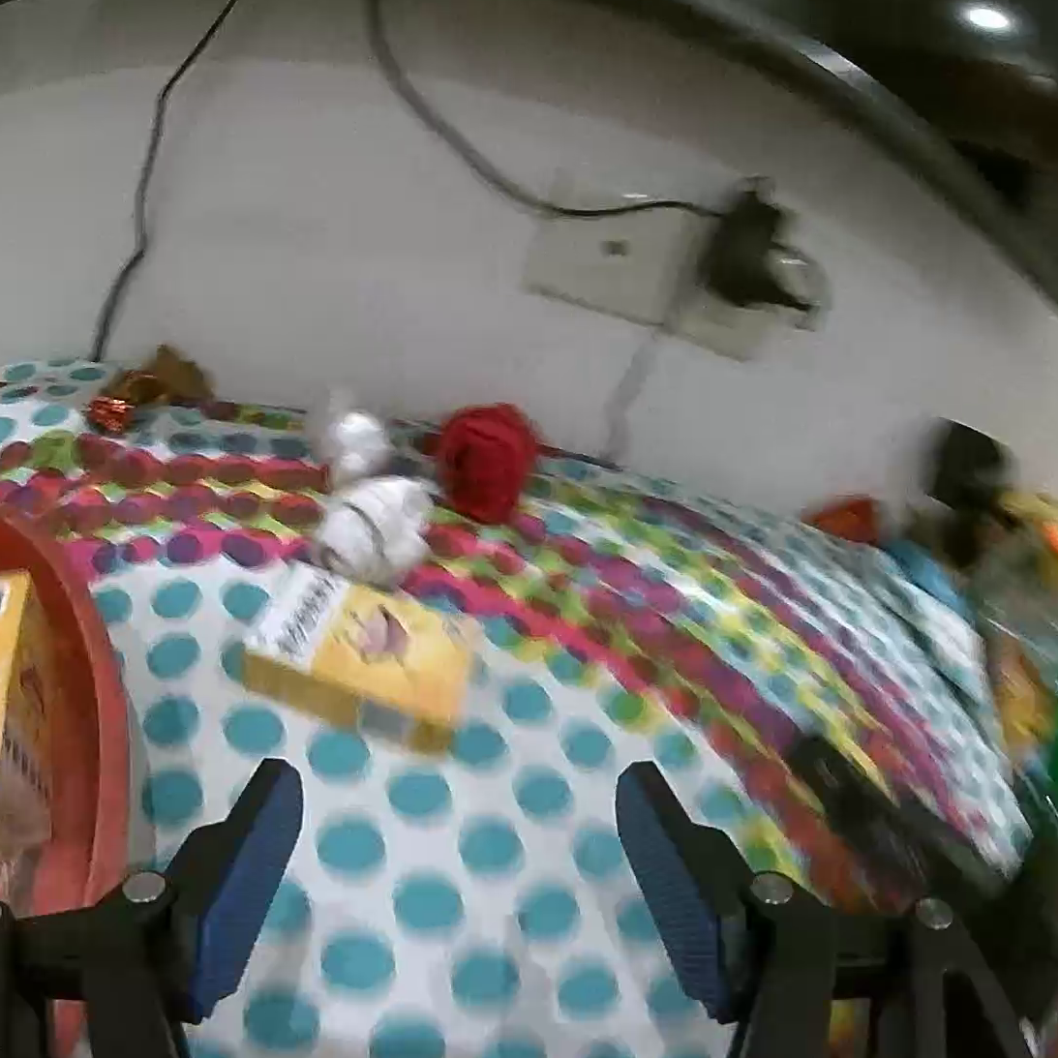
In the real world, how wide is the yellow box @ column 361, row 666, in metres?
0.057 m.

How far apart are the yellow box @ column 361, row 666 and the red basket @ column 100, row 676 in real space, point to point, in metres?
0.096 m.

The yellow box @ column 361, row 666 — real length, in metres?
0.085 m.

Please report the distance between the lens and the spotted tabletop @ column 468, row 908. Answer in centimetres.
19.2 cm.

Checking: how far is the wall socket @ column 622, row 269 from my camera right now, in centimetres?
32.3 cm.

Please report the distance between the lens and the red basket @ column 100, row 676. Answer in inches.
6.9 in.

